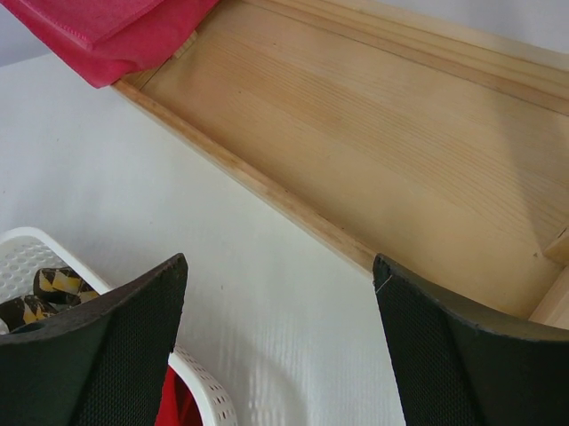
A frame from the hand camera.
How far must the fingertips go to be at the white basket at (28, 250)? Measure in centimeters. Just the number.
36

